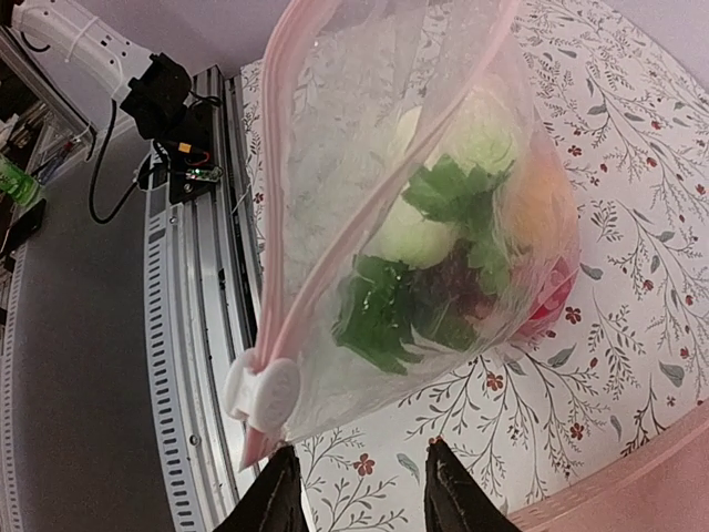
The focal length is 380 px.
Is the distance from the camera to pixel 51,253 greater than the distance to pixel 641,378? Reply YES or NO. Answer: YES.
How far from pixel 193,24 is pixel 660,108, in mm? A rough figure will do. Answer: 753 mm.
Can you see whether pixel 250,181 or pixel 193,24 is farther from the camera? Answer: Pixel 193,24.
Let me know whether pixel 589,476 is farther from the camera than 100 mm. Reply YES or NO. Answer: YES.
From where this photo was taken, how far away is pixel 660,108, in mm? A rough figure will do. Answer: 373 mm.
Roughly how far is pixel 641,378 from pixel 250,181 in the actual scene, in mm? A rough figure will do. Answer: 480 mm.
how far is it pixel 219,170 to pixel 51,253
Answer in mm. A rough figure will do. Answer: 363 mm.
Can you tell how far pixel 219,170 is from the camera, in mm? A rough figure will do. Answer: 465 mm.
